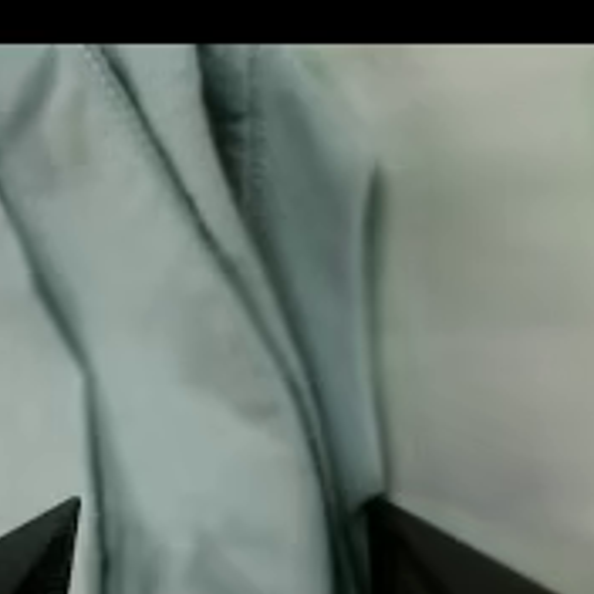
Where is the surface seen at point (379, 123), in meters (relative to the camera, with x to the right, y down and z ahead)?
(0.015, -0.031, 0.146)

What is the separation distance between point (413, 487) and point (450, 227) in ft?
0.192

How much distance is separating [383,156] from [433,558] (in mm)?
80

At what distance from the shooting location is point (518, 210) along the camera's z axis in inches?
5.43

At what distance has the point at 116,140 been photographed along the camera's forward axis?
0.575 feet

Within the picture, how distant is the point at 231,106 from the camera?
16.1cm

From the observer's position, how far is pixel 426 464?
165 mm

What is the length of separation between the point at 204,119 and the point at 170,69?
0.012 m

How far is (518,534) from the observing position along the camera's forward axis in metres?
0.156

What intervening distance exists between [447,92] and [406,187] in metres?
0.018

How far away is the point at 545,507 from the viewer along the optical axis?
154 mm

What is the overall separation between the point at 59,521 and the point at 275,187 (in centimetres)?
8.9

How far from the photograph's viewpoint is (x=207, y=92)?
0.162 m

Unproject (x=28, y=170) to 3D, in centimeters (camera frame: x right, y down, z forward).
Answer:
(-6.7, -3.2, 19.1)

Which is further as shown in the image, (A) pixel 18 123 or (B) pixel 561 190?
(A) pixel 18 123

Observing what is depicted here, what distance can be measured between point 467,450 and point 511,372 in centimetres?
2.0

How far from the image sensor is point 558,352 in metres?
0.143

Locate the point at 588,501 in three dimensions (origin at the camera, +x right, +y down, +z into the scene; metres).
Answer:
(0.055, 0.039, 0.149)

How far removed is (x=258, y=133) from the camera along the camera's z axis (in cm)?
16.0
